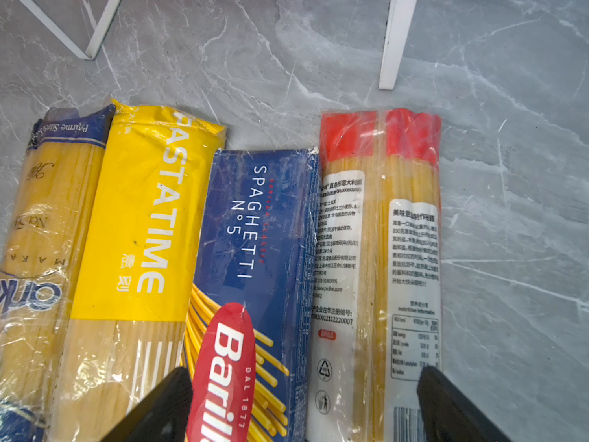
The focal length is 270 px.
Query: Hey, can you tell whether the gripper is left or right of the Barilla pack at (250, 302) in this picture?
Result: Right
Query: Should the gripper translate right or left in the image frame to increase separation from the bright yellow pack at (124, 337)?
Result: Right
